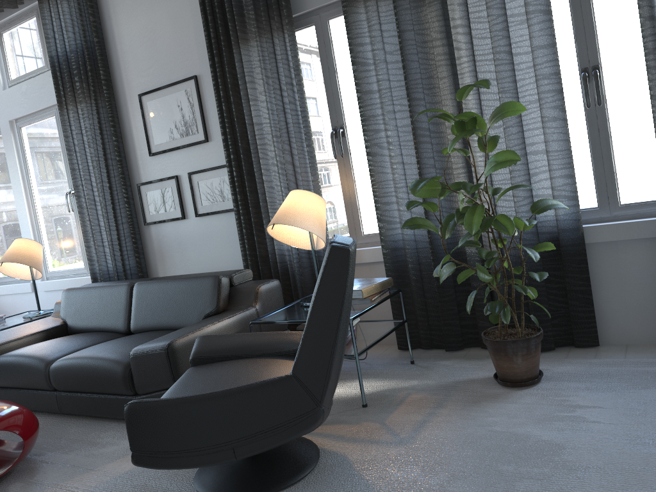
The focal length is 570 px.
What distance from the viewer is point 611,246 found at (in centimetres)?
278

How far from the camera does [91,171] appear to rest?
4.51 m

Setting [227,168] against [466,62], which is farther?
[227,168]

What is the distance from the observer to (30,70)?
495cm

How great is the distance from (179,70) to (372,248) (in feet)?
6.24

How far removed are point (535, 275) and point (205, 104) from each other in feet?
8.30

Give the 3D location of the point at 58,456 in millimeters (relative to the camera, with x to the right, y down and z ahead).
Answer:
(-1213, 1050, 2556)

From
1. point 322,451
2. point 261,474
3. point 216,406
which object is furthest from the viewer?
point 322,451

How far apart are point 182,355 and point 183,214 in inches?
68.7

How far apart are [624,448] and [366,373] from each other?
4.55 feet

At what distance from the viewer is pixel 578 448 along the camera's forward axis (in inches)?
74.2

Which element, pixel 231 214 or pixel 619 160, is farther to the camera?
pixel 231 214

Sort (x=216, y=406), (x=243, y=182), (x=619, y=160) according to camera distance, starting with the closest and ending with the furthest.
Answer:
(x=216, y=406) < (x=619, y=160) < (x=243, y=182)

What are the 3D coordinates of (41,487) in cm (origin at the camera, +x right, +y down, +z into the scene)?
(-114, 105, 226)

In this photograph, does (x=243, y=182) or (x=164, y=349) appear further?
(x=243, y=182)

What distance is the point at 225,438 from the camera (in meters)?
1.74

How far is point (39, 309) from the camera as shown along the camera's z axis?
14.4ft

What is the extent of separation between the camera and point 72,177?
15.0 ft

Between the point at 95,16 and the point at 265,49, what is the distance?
1.64 meters

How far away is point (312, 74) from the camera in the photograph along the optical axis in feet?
11.7

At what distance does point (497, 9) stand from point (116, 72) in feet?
9.50

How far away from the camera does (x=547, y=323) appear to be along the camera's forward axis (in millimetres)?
2858

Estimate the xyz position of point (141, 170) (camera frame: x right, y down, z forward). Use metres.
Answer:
(-1.42, -0.40, 4.34)
